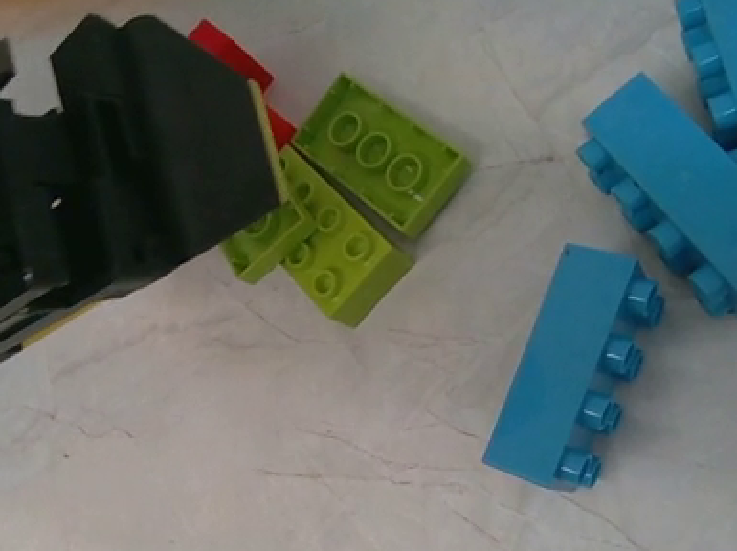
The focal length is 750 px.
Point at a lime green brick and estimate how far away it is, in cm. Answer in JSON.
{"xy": [374, 148], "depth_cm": 26.6}
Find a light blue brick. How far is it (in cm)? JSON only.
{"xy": [722, 234], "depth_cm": 18.1}
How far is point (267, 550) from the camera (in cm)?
27.2
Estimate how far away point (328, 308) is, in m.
0.252
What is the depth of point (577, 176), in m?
0.234
